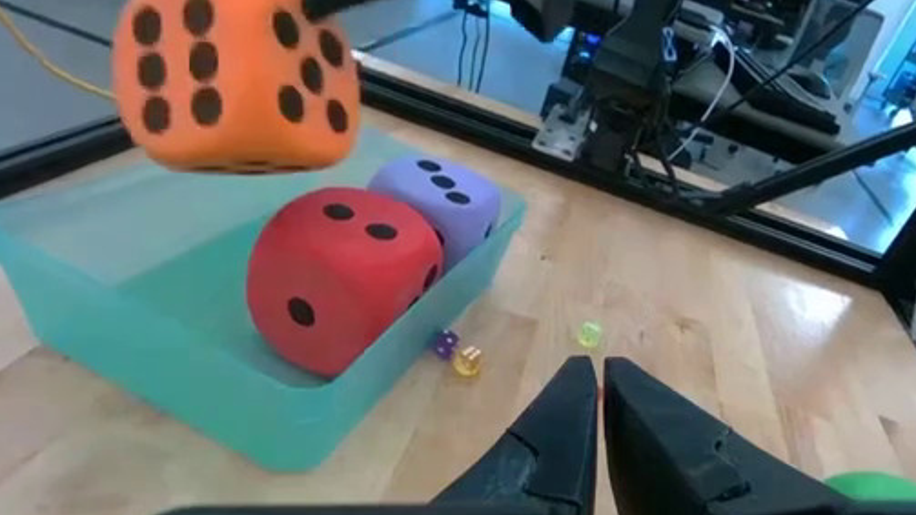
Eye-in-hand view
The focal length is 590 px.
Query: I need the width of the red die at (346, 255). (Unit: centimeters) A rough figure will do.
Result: about 10 centimeters
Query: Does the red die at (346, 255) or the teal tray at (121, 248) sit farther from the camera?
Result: the teal tray
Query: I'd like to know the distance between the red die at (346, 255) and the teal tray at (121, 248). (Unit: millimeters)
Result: about 167 millimeters
